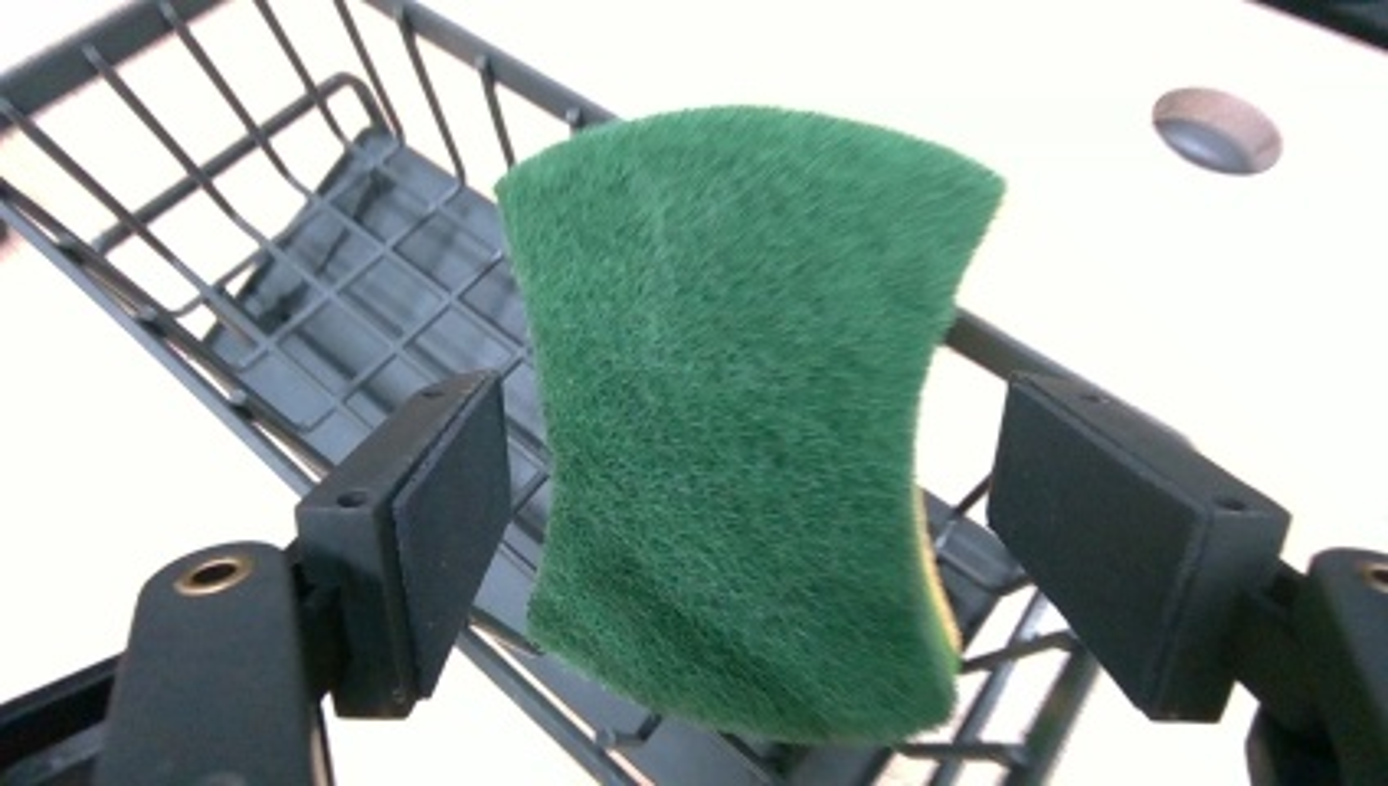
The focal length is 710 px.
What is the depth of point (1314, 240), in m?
0.253
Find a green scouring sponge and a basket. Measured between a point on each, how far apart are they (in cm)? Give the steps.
Green scouring sponge: at (744, 237), depth: about 10.3 cm
Basket: at (286, 250), depth: about 21.4 cm
Offset in the image plane: about 13.2 cm
Depth offset = 21.4 - 10.3 = 11.1 cm
Distance = sqrt(offset in the image plane^2 + depth offset^2) = sqrt(13.2^2 + 11.1^2) = 17.2 cm
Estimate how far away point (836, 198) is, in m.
0.100
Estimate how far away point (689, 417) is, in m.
0.108
